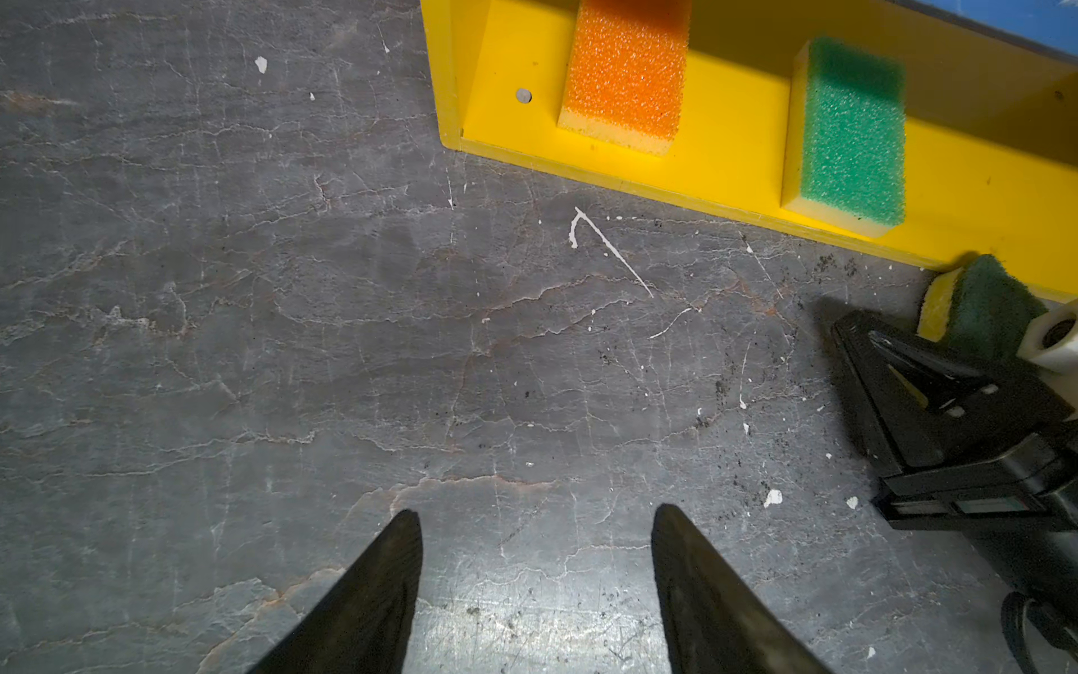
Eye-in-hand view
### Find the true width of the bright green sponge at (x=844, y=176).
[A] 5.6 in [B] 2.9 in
B

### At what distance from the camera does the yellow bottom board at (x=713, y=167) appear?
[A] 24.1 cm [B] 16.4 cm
A

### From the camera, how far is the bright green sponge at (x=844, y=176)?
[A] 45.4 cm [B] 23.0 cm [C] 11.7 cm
B

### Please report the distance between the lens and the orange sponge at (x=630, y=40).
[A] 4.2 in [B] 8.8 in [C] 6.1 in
B

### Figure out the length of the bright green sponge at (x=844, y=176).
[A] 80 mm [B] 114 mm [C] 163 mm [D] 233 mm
B

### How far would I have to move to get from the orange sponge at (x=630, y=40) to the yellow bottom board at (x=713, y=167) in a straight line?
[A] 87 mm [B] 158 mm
A

